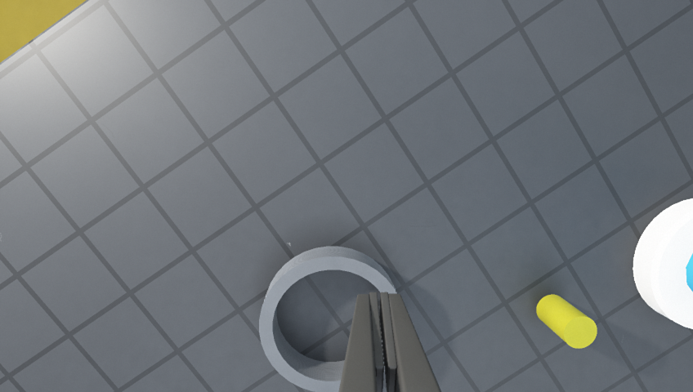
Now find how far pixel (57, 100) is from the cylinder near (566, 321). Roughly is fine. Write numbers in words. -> thirty-five centimetres
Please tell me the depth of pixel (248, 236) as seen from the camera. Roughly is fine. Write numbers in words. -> twenty-nine centimetres
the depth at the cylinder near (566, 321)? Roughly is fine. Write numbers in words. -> twenty-eight centimetres
